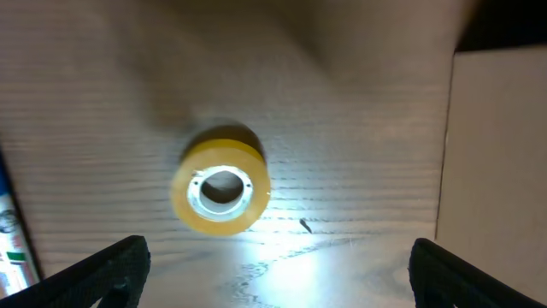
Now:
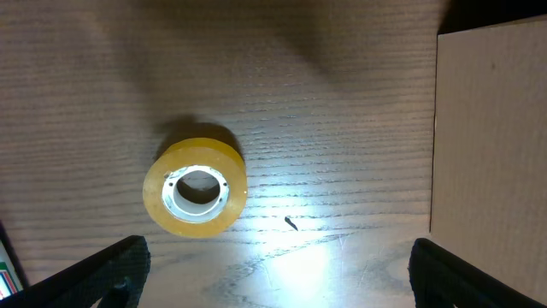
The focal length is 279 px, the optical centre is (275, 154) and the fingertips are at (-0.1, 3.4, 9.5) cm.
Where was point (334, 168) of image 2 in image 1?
[349, 175]
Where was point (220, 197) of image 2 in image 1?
[243, 197]
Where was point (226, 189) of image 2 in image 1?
[249, 190]
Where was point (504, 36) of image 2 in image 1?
[523, 59]
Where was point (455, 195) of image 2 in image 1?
[462, 204]
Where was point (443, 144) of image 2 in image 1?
[452, 156]
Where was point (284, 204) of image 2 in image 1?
[300, 207]
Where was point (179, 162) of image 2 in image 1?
[207, 161]
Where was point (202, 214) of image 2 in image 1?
[224, 213]
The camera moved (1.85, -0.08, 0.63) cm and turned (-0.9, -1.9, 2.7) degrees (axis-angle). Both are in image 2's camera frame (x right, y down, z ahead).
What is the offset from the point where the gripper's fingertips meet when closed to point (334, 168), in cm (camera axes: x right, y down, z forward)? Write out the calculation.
Match in image 1: (349, 175)
Lens distortion: small
Without the rotation = (349, 175) rotated by (0.9, 1.9, -2.7) degrees = (360, 167)
Parallax in x = 360 − 334 = 26 px
Pixels from centre = 360 − 275 = 85 px
Depth = (focal length × move right − pixels from centre × move ahead) ÷ parallax = (279 × 1.85 − 85 × 0.63) ÷ 26 = (516.15 − 53.55) ÷ 26 = 462.6 ÷ 26 = 17.8 cm
Right of the camera = (x − centre x) × depth ÷ focal length = (334 − 275) × 17.8 ÷ 279 = 3.8 cm
Down from the camera = (y − centre y) × depth ÷ focal length = (168 − 154) × 17.8 ÷ 279 = 0.9 cm
Offset = (right, down, depth) − fingertips = (3.8, 0.9, 17.8) − (-0.1, 3.4, 9.5) = (3.9, -2.5, 8.3) cm
Would the fingertips close on that exact spot? no
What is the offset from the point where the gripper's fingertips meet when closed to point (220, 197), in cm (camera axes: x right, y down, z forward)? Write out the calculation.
Match in image 1: (243, 197)
Lens distortion: small
Without the rotation = (243, 197) rotated by (0.9, 1.9, -2.7) degrees = (254, 194)
Parallax in x = 254 − 220 = 34 px
Pixels from centre = 254 − 275 = -21 px
Depth = (focal length × move right − pixels from centre × move ahead) ÷ parallax = (279 × 1.85 − (-21) × 0.63) ÷ 34 = (516.15 − (-13.23)) ÷ 34 = 529.38 ÷ 34 = 15.6 cm
Right of the camera = (x − centre x) × depth ÷ focal length = (220 − 275) × 15.6 ÷ 279 = -3.1 cm
Down from the camera = (y − centre y) × depth ÷ focal length = (197 − 154) × 15.6 ÷ 279 = 2.4 cm
Offset = (right, down, depth) − fingertips = (-3.1, 2.4, 15.6) − (-0.1, 3.4, 9.5) = (-3.0, -1.0, 6.1) cm
Would the fingertips close on that exact spot? no
